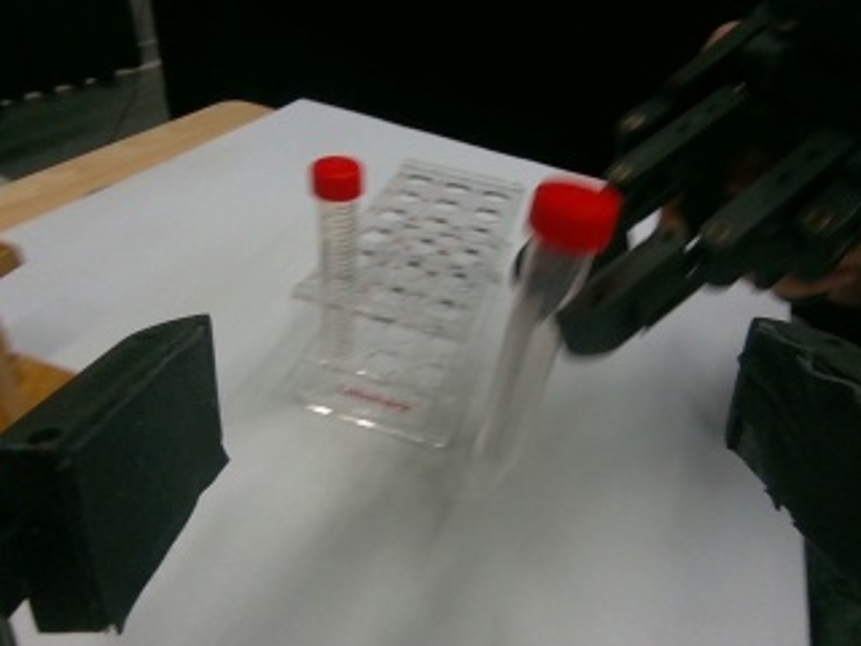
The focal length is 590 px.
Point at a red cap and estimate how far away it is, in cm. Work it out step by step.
Location: (577, 205)
Opposite edges: (531, 206), (615, 225)
Apparent size = √((615 − 531)² + (225 − 206)²) = 86 px
Physical size ≈ 2.1 cm
Depth = focal length × physical size / apparent size = 590 × 2.1 / 86 = 14.4 cm
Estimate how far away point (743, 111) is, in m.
0.176
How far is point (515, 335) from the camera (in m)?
0.165
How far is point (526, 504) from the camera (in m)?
0.265
